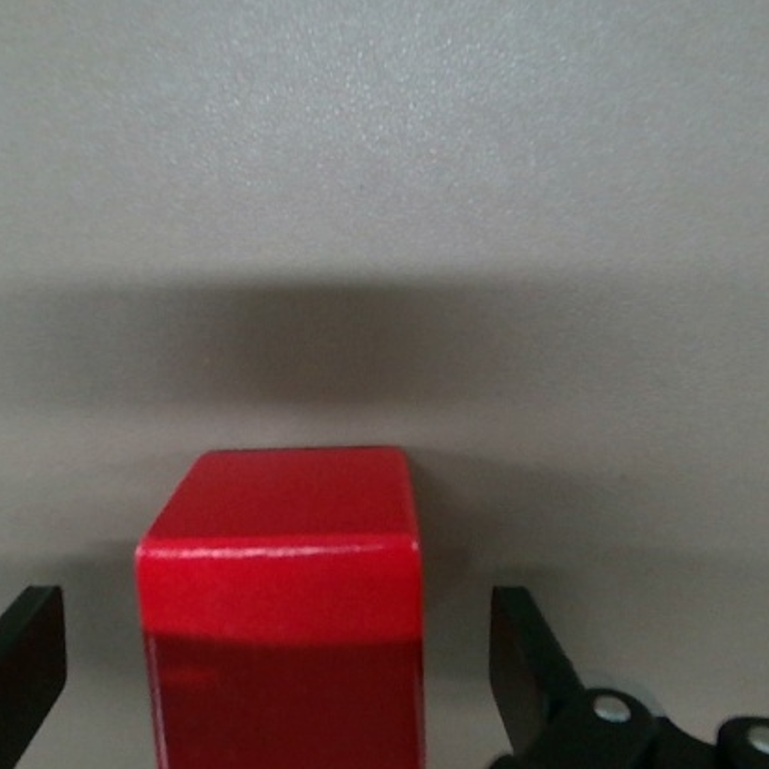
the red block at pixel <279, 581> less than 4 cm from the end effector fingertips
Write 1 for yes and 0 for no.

0

